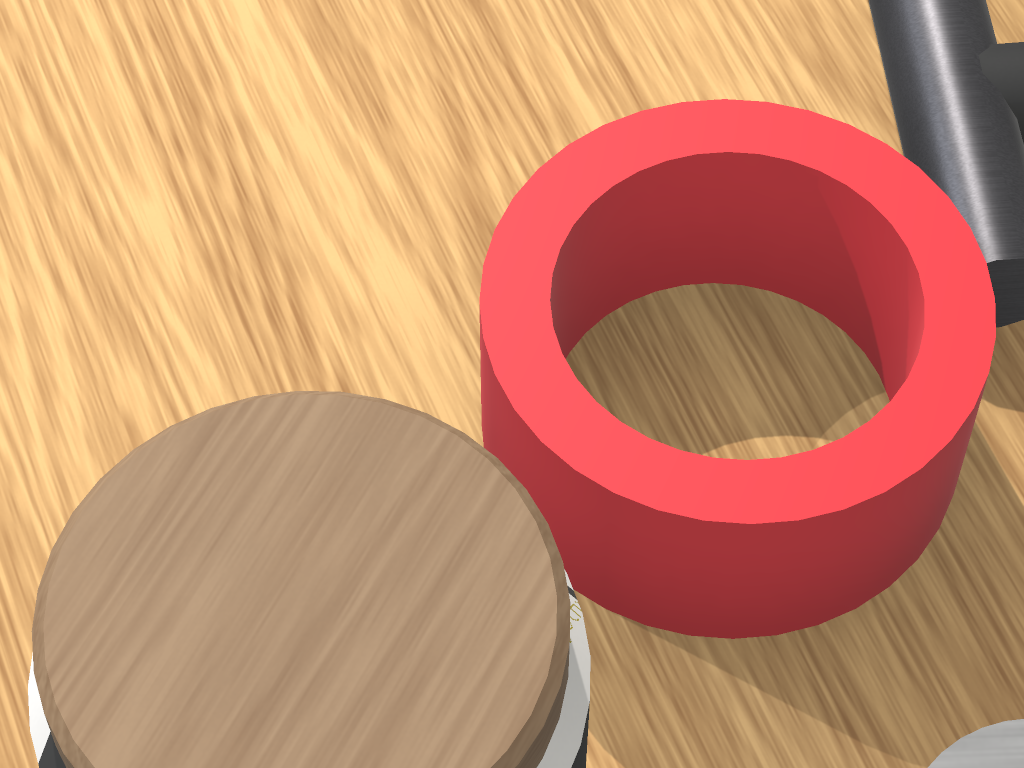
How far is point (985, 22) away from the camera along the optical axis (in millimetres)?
586

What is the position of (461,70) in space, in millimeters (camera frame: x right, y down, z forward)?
(-12, -75, 607)

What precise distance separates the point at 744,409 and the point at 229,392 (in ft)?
0.373

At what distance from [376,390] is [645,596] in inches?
3.24

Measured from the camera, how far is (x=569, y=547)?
51.7 cm

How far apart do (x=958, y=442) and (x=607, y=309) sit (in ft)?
0.318

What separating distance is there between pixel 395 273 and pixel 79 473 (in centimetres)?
8.5

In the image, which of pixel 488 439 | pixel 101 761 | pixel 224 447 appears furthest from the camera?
pixel 488 439

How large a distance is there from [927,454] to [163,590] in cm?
17.9

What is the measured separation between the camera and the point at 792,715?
51.4cm

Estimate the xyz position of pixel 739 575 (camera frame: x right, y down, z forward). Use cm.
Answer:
(4.5, 3.8, 50.1)

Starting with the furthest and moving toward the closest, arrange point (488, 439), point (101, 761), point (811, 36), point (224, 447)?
point (811, 36) > point (488, 439) > point (224, 447) > point (101, 761)

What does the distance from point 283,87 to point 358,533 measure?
0.247 meters

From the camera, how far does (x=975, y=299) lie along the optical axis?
512mm

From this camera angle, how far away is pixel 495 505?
0.381m

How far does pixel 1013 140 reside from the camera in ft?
1.854

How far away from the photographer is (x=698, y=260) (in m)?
0.565

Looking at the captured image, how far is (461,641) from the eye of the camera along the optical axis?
368 mm

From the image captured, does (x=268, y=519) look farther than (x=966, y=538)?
No

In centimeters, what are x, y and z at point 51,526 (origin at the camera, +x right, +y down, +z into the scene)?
(-9.8, 3.0, 53.8)

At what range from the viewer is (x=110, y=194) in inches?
23.09

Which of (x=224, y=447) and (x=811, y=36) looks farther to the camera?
(x=811, y=36)
